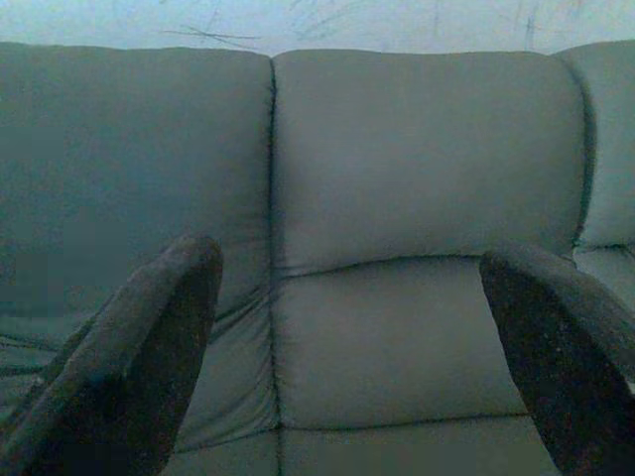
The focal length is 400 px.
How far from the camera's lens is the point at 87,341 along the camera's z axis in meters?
0.06

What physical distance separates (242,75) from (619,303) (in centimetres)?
59.3

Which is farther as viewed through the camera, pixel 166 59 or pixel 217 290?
pixel 166 59

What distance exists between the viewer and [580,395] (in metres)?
0.07

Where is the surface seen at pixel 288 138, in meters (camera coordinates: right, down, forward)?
(-0.044, -0.142, 0.590)

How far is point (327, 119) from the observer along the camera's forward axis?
1.934ft

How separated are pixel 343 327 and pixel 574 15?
2.670 feet

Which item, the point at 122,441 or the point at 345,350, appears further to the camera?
the point at 345,350

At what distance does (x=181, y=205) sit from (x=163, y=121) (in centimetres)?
11.4

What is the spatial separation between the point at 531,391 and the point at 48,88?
62.1 cm

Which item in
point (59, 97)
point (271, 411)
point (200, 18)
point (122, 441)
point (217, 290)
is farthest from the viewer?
point (200, 18)

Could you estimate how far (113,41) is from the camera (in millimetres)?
733

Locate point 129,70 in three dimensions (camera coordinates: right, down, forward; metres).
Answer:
(-0.255, -0.222, 0.538)

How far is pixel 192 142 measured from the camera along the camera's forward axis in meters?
0.54

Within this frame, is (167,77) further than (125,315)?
Yes

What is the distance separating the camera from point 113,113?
20.33 inches

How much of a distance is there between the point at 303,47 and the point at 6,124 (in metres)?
0.52

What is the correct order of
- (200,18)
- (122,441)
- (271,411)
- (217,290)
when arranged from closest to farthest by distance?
(122,441), (217,290), (271,411), (200,18)

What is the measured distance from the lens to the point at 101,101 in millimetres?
517

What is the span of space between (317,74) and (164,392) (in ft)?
1.98

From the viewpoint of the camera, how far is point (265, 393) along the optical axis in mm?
609

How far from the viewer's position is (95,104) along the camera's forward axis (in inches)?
20.26

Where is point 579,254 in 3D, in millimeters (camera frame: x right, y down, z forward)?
(453, 34, 688)
